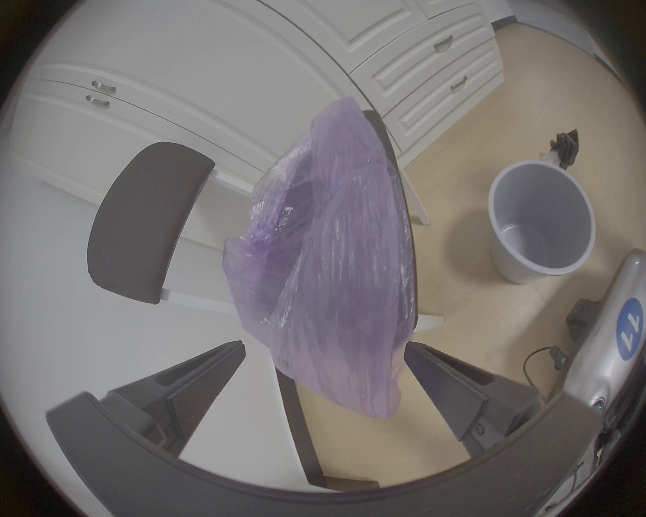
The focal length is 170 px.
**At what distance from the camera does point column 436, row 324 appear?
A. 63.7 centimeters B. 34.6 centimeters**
B

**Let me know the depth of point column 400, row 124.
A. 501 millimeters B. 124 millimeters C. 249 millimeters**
A

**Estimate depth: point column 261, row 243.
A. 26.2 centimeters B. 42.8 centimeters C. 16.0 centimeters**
A

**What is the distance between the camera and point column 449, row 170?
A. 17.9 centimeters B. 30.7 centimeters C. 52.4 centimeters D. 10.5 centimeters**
C

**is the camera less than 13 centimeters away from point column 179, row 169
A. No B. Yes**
A

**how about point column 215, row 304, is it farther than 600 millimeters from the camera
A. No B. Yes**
A

